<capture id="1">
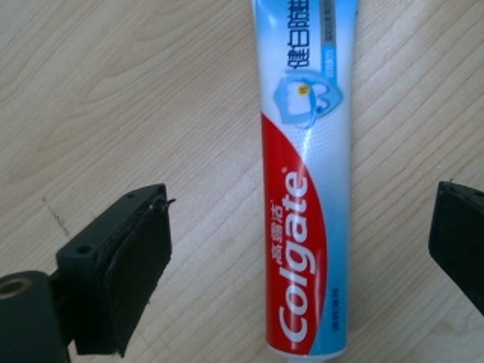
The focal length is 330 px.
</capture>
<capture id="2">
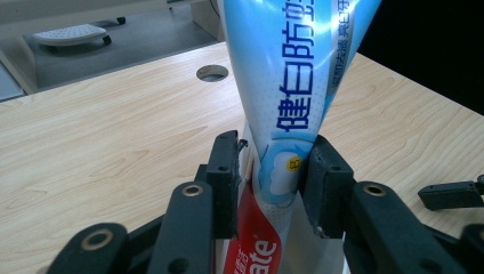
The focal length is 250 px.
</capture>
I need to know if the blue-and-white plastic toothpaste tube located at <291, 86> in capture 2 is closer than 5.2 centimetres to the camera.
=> No
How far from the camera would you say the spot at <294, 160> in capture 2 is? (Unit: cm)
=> 8.7 centimetres
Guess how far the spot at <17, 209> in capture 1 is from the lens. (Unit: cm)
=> 21.8 centimetres
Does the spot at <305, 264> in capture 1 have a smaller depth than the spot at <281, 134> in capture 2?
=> No
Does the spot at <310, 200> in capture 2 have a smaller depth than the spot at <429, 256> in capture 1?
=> Yes
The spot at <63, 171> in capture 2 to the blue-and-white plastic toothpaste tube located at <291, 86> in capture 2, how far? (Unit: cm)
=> 27.1 centimetres
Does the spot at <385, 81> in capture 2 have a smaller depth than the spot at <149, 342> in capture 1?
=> No
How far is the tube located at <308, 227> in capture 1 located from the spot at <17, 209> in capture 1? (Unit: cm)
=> 18.8 centimetres
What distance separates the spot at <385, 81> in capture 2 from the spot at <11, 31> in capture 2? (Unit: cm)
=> 146.2 centimetres
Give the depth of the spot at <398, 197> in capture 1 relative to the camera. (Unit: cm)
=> 16.0 centimetres
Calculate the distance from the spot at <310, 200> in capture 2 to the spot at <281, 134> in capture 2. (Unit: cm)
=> 2.6 centimetres
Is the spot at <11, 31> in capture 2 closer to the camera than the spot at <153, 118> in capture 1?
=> No
